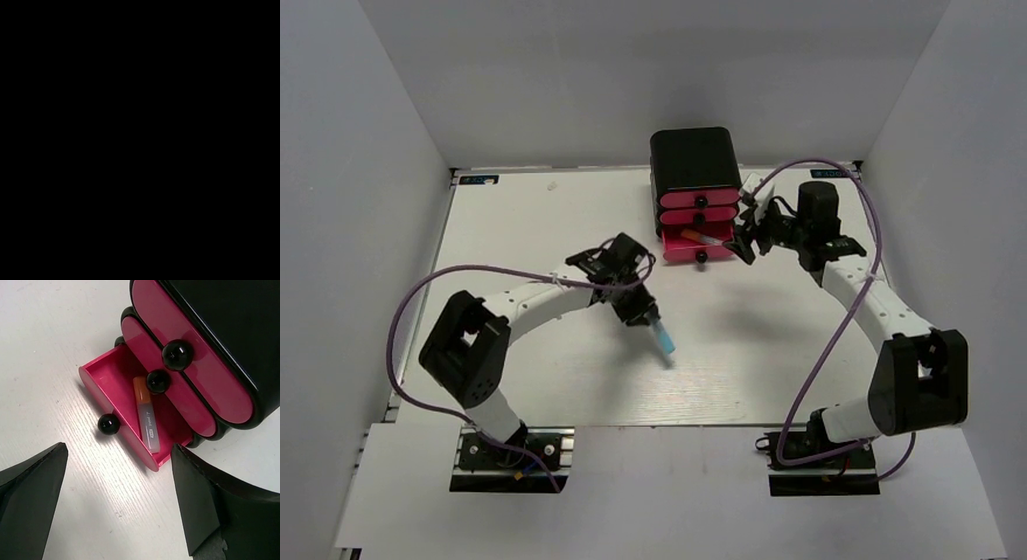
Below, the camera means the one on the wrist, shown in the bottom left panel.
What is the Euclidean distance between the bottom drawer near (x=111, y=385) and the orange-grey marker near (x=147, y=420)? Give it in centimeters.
roughly 7.8 cm
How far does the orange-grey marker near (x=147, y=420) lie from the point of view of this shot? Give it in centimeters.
roughly 33.0 cm
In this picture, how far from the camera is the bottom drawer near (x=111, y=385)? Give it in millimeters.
roughly 349 mm
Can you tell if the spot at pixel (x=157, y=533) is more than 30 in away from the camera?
nope
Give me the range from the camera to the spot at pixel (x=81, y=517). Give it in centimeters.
roughly 29.8 cm
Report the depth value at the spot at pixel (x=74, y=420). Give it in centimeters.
roughly 33.2 cm
